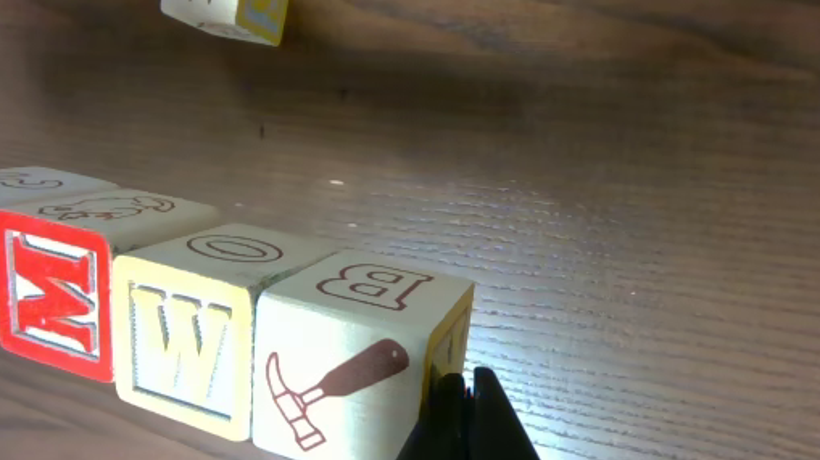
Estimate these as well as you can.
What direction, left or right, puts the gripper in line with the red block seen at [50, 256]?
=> left
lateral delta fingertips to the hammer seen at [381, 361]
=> left by 11 millimetres
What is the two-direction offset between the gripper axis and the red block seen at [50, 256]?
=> left by 81 millimetres, up by 22 millimetres
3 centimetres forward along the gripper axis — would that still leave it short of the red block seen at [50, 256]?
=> no
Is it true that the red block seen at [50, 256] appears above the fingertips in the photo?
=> yes
